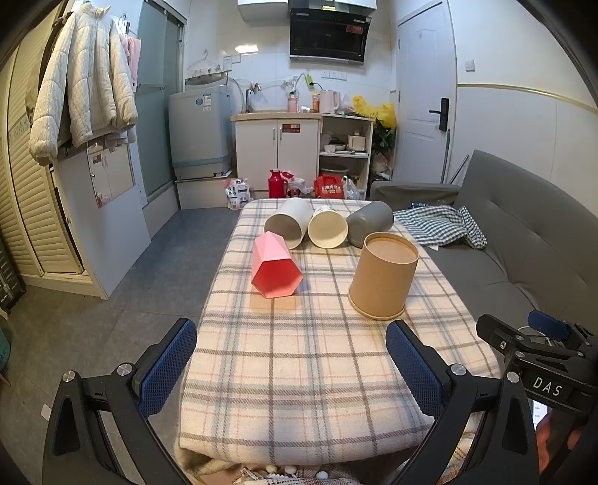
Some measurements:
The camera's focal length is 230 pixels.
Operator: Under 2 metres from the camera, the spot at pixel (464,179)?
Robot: Yes
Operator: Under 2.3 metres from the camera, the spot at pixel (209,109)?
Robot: Yes
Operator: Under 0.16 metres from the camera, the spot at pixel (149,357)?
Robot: Yes
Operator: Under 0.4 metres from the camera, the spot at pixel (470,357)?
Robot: Yes
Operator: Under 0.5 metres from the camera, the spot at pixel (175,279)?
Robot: No
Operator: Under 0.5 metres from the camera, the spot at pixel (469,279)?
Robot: No
